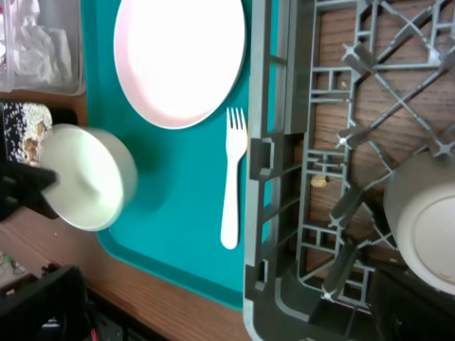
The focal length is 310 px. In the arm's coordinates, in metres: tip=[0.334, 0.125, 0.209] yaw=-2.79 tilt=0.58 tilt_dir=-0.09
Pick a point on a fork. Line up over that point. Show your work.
Fork: at (235, 117)
Spot straight below the gripper: (348, 172)
Error right in the image ≈ -0.118 m
Error up in the image ≈ 0.044 m
Image right, in the arm's axes = (cos(yaw), sin(yaw)) = (cos(-2.79), sin(-2.79)) = (-0.939, -0.344)
Image up, in the arm's axes = (-sin(yaw), cos(yaw)) = (0.344, -0.939)
Move = error right · image right + error up · image up = -0.118 · (-0.939, -0.344) + 0.044 · (0.344, -0.939) = (0.126, -0.001) m
New position = tip + move = (0.334, 0.125) + (0.126, -0.001) = (0.460, 0.124) m
Length of the move = √(0.126² + (-0.001)²) = 0.126 m
Already lined up (within 0.02 m)? 0.126 ≥ 0.02, so no
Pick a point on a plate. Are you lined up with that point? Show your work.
Plate: at (178, 37)
Spot straight below the gripper: (348, 172)
Error right in the image ≈ -0.194 m
Error up in the image ≈ 0.133 m
Image right, in the arm's axes = (cos(yaw), sin(yaw)) = (cos(-2.79), sin(-2.79)) = (-0.939, -0.344)
Image up, in the arm's axes = (-sin(yaw), cos(yaw)) = (0.344, -0.939)
Move = error right · image right + error up · image up = -0.194 · (-0.939, -0.344) + 0.133 · (0.344, -0.939) = (0.228, -0.058) m
New position = tip + move = (0.334, 0.125) + (0.228, -0.058) = (0.562, 0.067) m
Length of the move = √(0.228² + (-0.058)²) = 0.235 m
Lined up (within 0.02 m)? 0.235 ≥ 0.02, so no
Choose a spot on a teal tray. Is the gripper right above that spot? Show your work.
Teal tray: at (161, 238)
Spot straight below the gripper: (348, 172)
Error right in the image ≈ -0.237 m
Error up in the image ≈ -0.121 m
Image right, in the arm's axes = (cos(yaw), sin(yaw)) = (cos(-2.79), sin(-2.79)) = (-0.939, -0.344)
Image up, in the arm's axes = (-sin(yaw), cos(yaw)) = (0.344, -0.939)
Move = error right · image right + error up · image up = -0.237 · (-0.939, -0.344) + (-0.121) · (0.344, -0.939) = (0.181, 0.195) m
New position = tip + move = (0.334, 0.125) + (0.181, 0.195) = (0.515, 0.320) m
Length of the move = √(0.181² + 0.195²) = 0.266 m
Lined up (within 0.02 m)? 0.266 ≥ 0.02, so no
